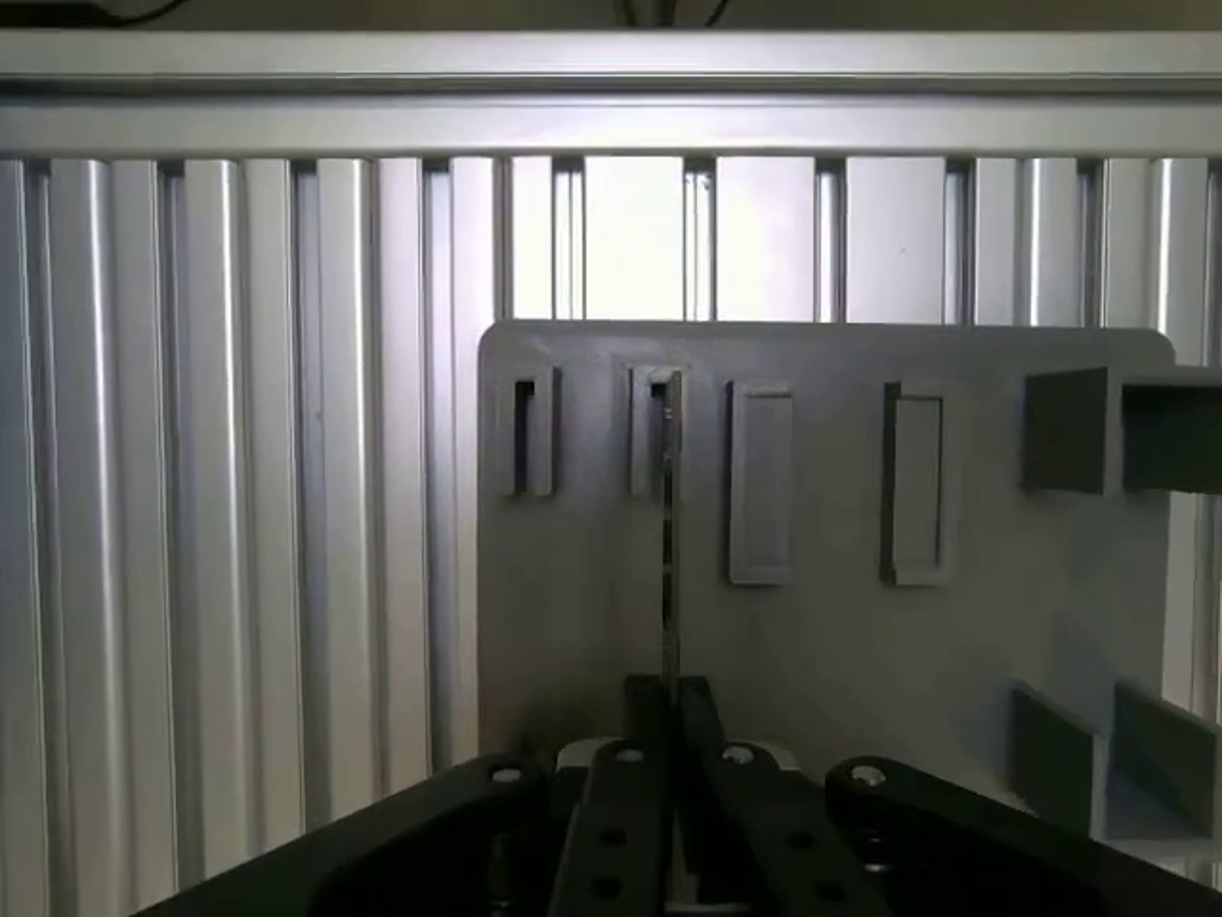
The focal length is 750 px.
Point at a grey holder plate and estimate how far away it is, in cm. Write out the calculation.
Position in the image: (875, 577)
Edge pixels: (479, 568), (1162, 583)
Size in the image = sqrt((1162 - 479)^2 + (583 - 568)^2) = 683 px
Real size ≈ 20.6 cm
Distance = focal length * real size / size in the image = 750 * 20.6 / 683 = 22.6 cm
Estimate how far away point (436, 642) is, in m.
0.231
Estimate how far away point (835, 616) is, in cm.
22.2
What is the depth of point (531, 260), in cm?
22.7
